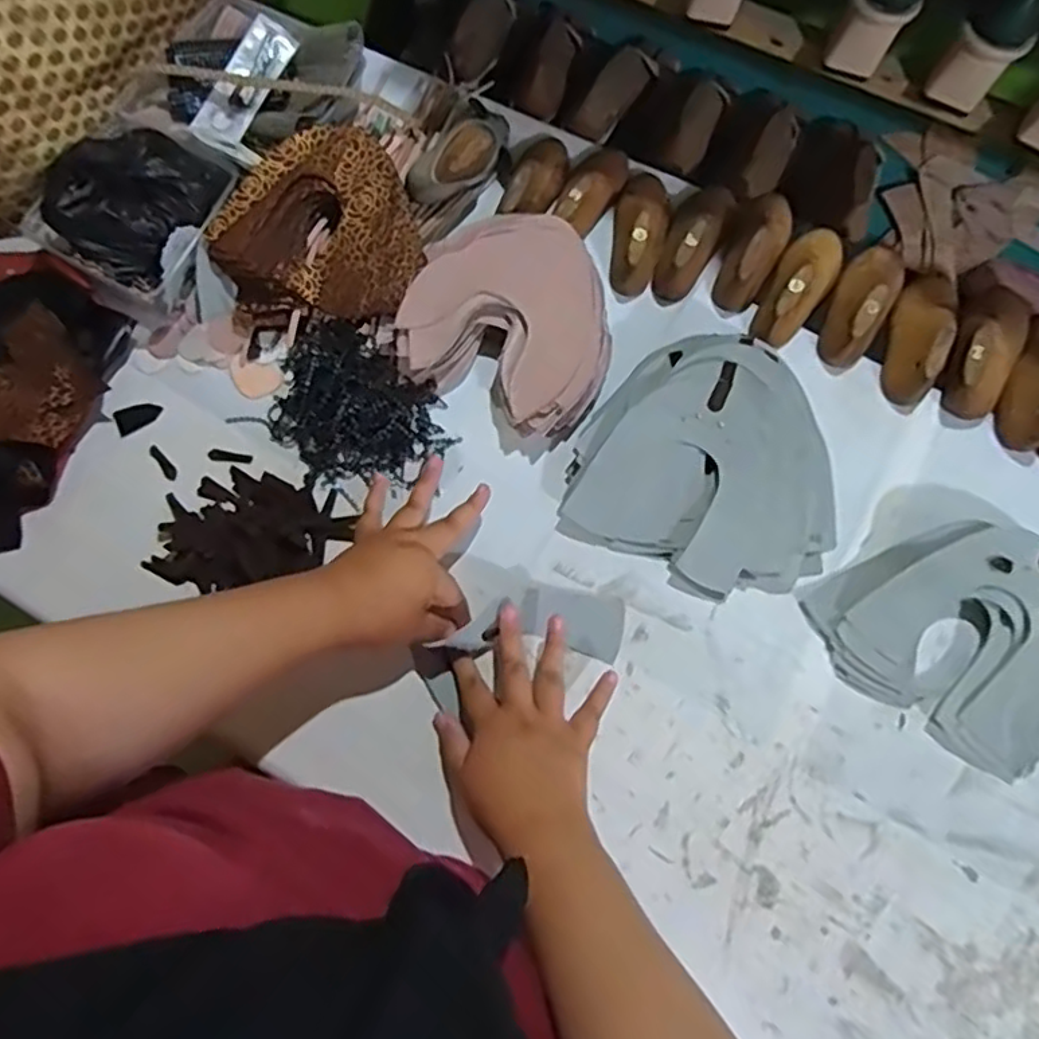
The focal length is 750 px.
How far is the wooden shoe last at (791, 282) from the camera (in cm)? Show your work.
Opposite edges: (829, 229), (768, 345)
True size ≈ 12.3 cm
Size in pixels = √((829 - 768)² + (345 - 229)²) = 131 px
Distance from the camera = focal length × true size / size in pixels = 750 × 12.3 / 131 = 70.4 cm
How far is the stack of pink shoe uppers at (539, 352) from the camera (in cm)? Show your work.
Opposite edges: (526, 213), (526, 451)
True size ≈ 21.9 cm
Size in pixels = 451 - 213 = 238 px
Distance from the camera = focal length × true size / size in pixels = 750 × 21.9 / 238 = 69.0 cm
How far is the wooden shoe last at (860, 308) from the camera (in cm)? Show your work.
Opposite edges: (889, 248), (828, 370)
True size ≈ 12.6 cm
Size in pixels = √((889 - 828)² + (370 - 248)²) = 136 px
Distance from the camera = focal length × true size / size in pixels = 750 × 12.6 / 136 = 69.5 cm
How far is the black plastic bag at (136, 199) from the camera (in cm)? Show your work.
Opposite edges: (74, 143), (201, 227)
True size ≈ 14.2 cm
Size in pixels = √((201 - 74)² + (227 - 143)²) = 152 px
Distance from the camera = focal length × true size / size in pixels = 750 × 14.2 / 152 = 70.1 cm
